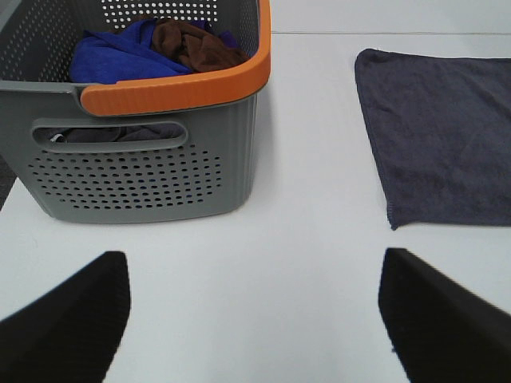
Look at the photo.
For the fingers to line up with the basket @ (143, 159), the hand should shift 93mm to the left.
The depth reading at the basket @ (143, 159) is 344mm.
